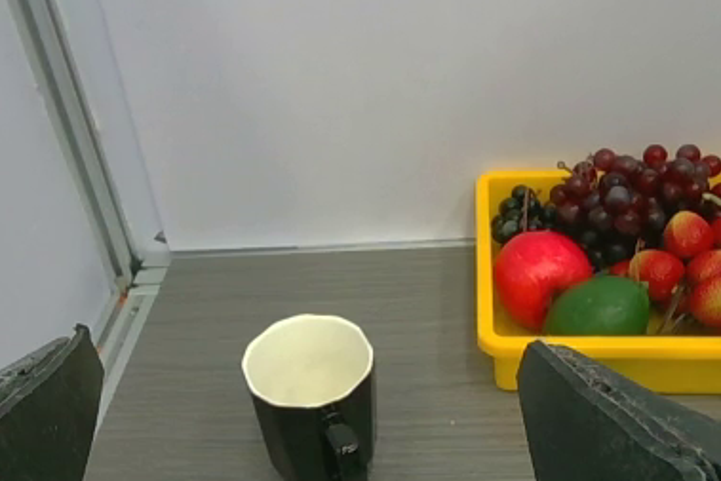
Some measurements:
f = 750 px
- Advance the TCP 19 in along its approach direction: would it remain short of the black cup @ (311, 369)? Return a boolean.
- false
